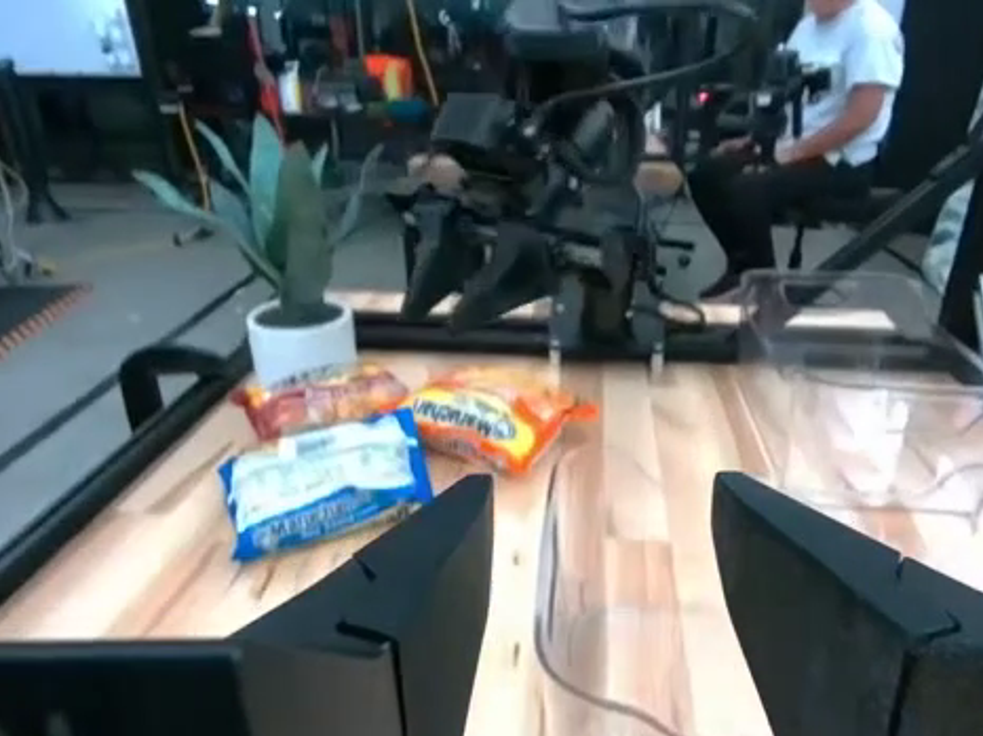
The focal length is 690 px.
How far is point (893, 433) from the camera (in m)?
0.502
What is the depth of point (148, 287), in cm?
372.2
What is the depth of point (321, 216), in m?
0.601
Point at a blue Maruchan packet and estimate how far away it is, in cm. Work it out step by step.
Location: (313, 488)
Edges: (229, 509), (422, 455)
Apparent span = √((422 - 229)² + (509 - 455)²) = 200 px
Real span ≈ 13.8 cm
Distance = focal length · real span / apparent span = 690 · 13.8 / 200 = 47.6 cm
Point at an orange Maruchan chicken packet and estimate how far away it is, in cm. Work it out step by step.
Location: (492, 412)
Edges: (415, 390), (558, 436)
Apparent span = √((558 - 415)² + (436 - 390)²) = 150 px
Real span ≈ 13.1 cm
Distance = focal length · real span / apparent span = 690 · 13.1 / 150 = 60.3 cm
